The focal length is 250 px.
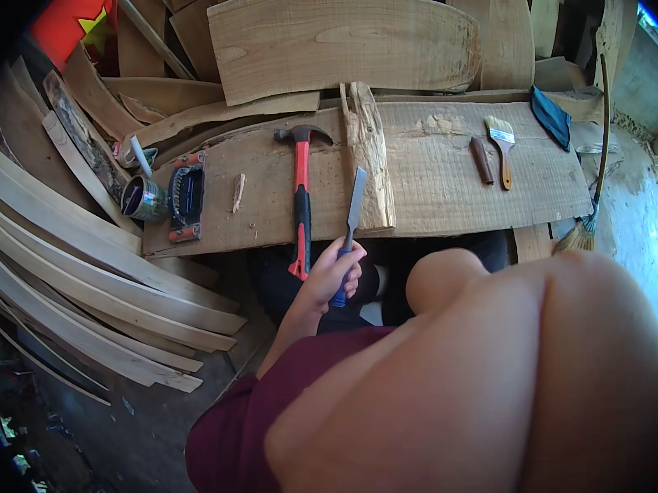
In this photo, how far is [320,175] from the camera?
51.5cm

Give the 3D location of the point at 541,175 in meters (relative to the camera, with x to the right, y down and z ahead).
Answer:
(0.513, -0.181, 0.436)

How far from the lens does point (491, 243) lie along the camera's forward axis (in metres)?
0.513

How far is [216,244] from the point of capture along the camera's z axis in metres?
0.536

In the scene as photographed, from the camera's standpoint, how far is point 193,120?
56.3cm

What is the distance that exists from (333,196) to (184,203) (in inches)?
14.01

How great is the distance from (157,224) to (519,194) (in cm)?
89.7

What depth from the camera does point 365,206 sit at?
1.473 feet

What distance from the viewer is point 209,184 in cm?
55.4

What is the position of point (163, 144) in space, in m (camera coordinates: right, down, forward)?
(-0.551, -0.339, 0.653)

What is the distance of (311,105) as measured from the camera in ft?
1.730

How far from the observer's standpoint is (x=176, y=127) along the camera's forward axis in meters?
0.570

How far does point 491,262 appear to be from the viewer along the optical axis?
51.7cm

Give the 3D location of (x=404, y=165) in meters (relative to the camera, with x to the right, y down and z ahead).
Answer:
(0.156, -0.168, 0.490)
